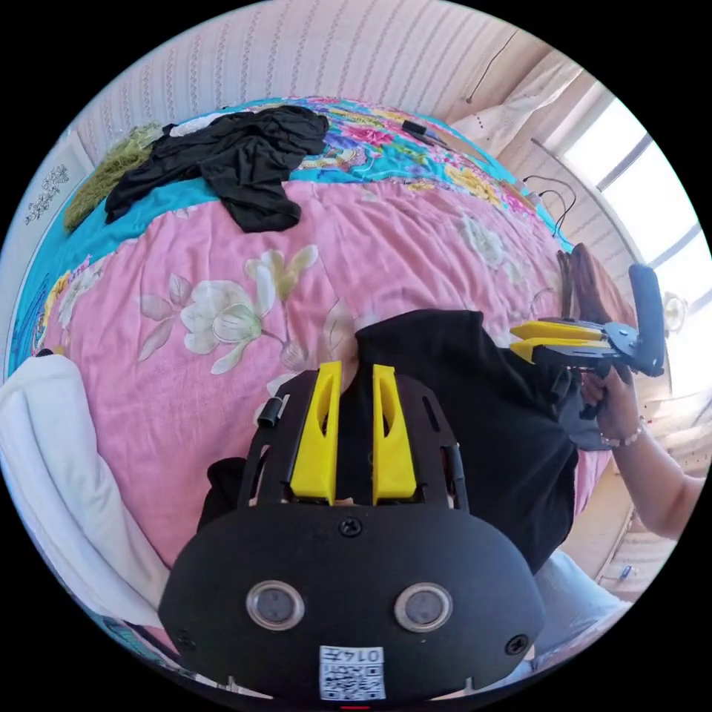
What's the range from the camera to the spot at column 347, row 176? Answer: Its depth is about 30.1 centimetres.
How far does the spot at column 435, row 249 lie from the point of view of this shot? Answer: It's roughly 26.5 centimetres from the lens.
the spot at column 414, row 521 vs the spot at column 492, row 360, which is further away Answer: The spot at column 492, row 360 is deeper.
